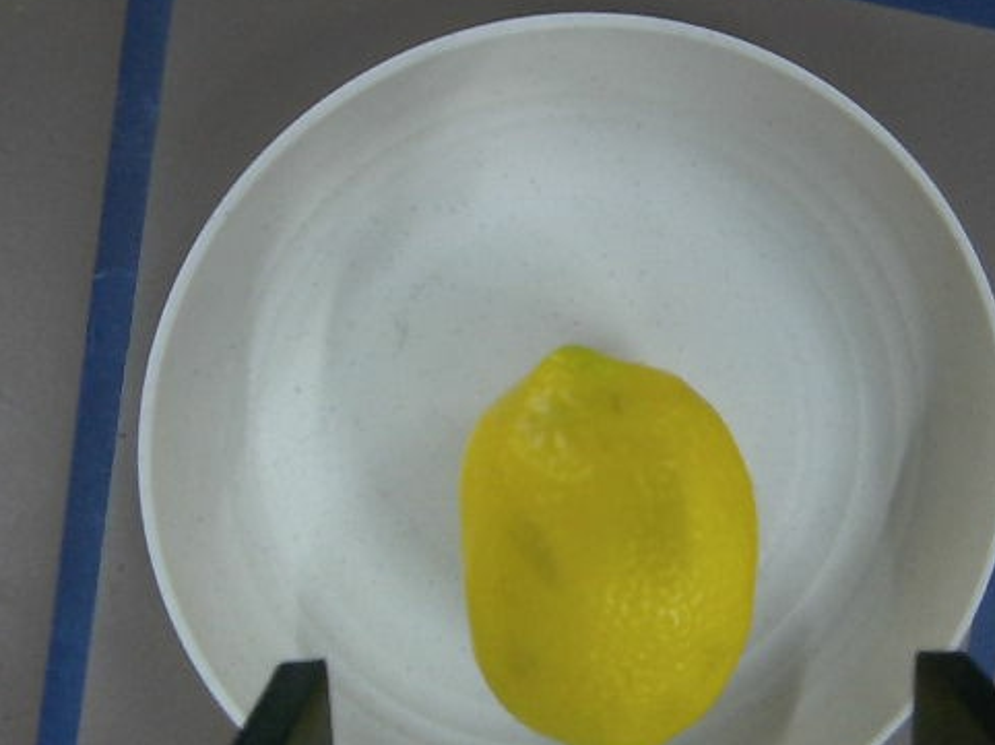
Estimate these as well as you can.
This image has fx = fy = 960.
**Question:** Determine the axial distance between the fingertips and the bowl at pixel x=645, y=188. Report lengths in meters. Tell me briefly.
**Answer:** Looks like 0.078 m.

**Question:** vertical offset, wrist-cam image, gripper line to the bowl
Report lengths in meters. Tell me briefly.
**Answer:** About 0.085 m up.

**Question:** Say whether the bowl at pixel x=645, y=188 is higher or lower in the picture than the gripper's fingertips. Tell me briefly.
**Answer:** The bowl at pixel x=645, y=188 is higher in the picture.

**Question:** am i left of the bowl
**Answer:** yes

